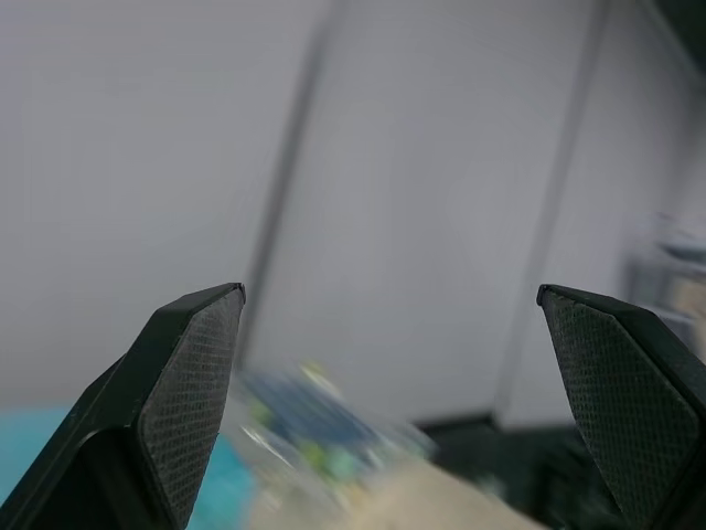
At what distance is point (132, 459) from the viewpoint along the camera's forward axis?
0.190 feet

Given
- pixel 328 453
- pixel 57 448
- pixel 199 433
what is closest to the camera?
pixel 57 448

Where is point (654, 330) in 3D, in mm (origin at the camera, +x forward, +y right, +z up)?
(71, 50, -11)

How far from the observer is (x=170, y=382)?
6.5 centimetres

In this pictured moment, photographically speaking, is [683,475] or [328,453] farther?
[328,453]

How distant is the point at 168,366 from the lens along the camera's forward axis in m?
0.065

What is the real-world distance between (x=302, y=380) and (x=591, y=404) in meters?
0.665

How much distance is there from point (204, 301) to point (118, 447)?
0.031 metres

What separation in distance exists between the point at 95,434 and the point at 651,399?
0.079 m

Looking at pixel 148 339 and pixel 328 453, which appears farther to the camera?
pixel 328 453

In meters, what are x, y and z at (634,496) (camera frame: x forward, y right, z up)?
(0.069, 0.045, -0.037)

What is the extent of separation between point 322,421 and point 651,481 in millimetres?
587

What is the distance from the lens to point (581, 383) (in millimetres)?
86

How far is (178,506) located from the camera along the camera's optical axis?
6.7cm

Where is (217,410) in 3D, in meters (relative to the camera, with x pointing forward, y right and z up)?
(0.087, -0.027, -0.029)

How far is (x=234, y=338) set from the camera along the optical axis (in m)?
0.098

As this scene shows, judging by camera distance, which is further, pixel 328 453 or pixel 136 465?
pixel 328 453

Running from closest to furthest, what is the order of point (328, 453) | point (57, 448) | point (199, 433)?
point (57, 448)
point (199, 433)
point (328, 453)

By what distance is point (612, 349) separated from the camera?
75 mm

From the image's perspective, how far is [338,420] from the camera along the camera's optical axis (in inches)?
24.70

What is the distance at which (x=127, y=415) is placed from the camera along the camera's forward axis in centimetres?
5.7

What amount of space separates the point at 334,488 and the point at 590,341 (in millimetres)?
504
